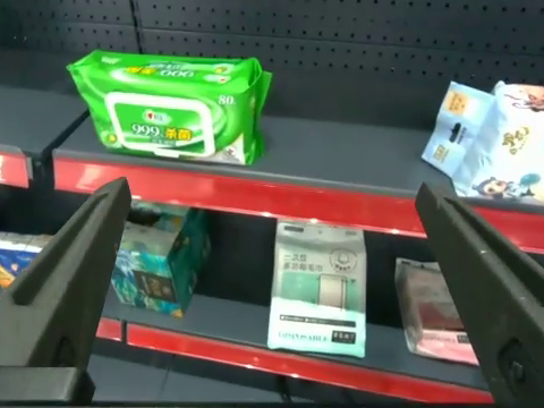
Camera distance of the point at (444, 303) (millimeters)? Just the number.
733
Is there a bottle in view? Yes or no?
No.
Are the camera and the point at (297, 171) more than 700 mm apart? Yes or no?
No.
Find the teal box. Give the pixel, then the depth in millimeters. Don't guess: give "missing" if it isn't shown.
(158, 261), 603 mm
